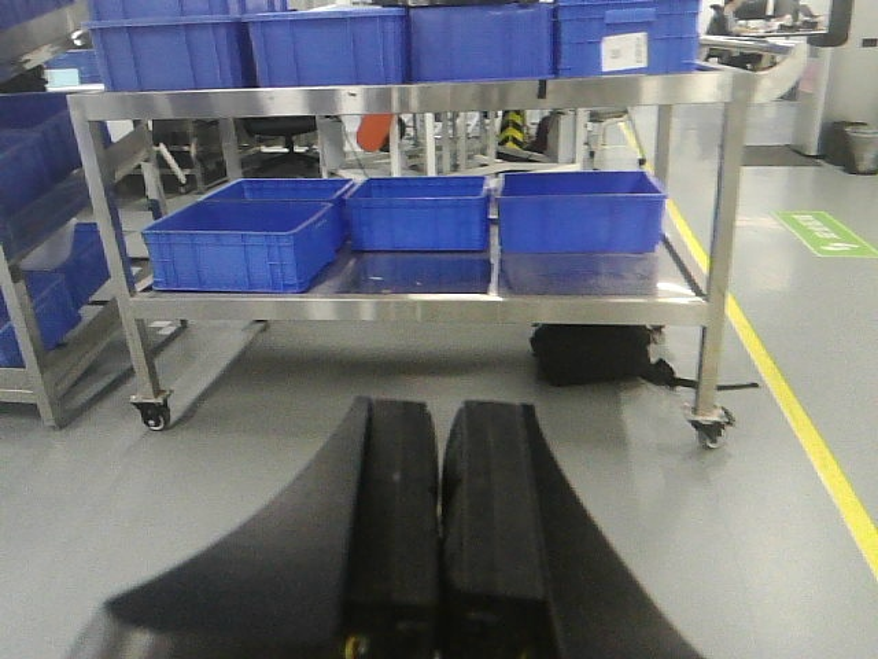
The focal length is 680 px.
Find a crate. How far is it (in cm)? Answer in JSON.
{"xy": [571, 212], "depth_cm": 185.2}
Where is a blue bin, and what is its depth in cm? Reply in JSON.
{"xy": [214, 246], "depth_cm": 168.7}
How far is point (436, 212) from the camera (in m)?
1.907
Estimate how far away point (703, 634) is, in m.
1.160
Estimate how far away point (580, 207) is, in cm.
184.7
